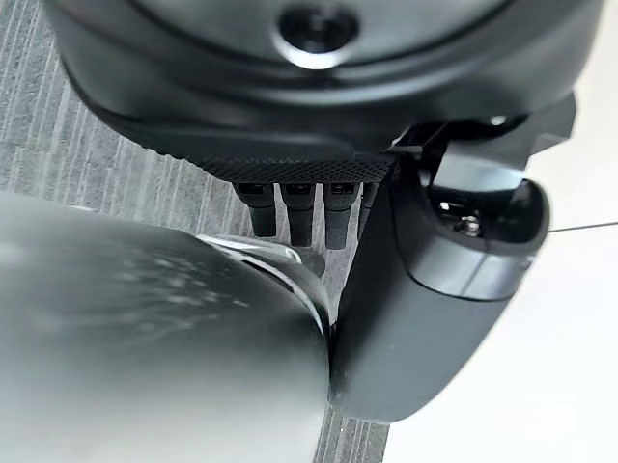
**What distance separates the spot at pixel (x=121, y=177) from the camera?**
519 millimetres.

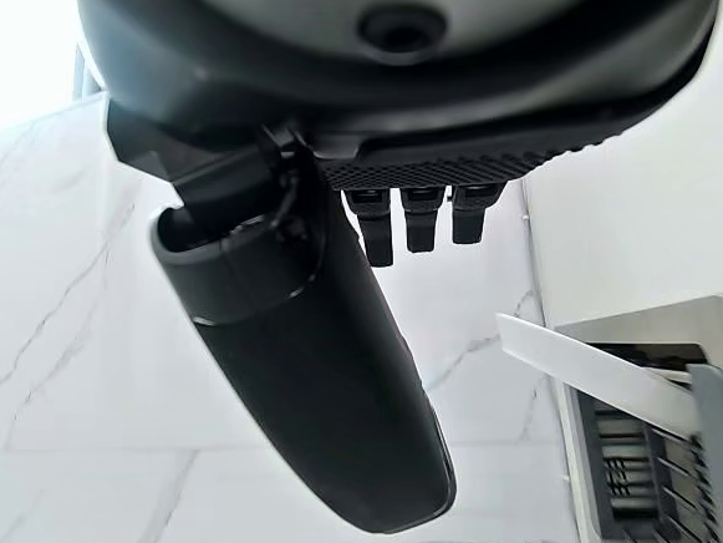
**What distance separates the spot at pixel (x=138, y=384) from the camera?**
688 millimetres.

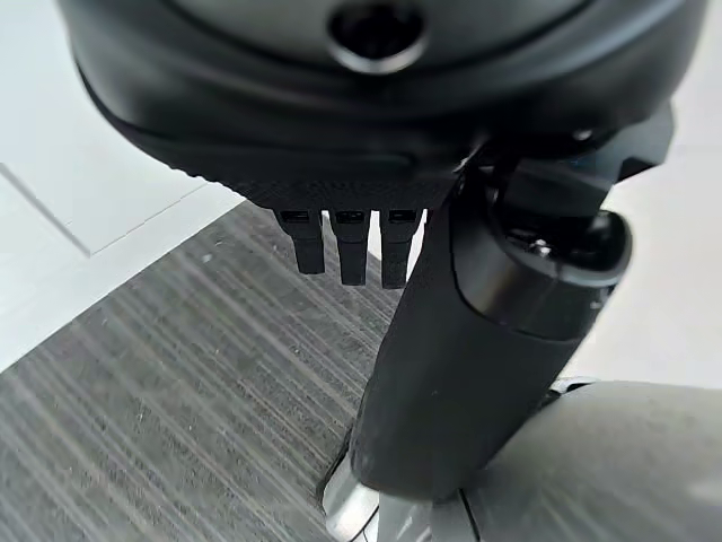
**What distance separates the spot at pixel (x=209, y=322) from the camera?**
572 millimetres.

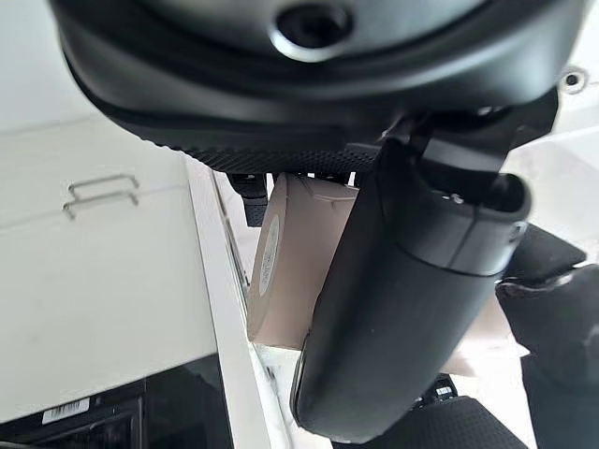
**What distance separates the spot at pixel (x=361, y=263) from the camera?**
65 millimetres.

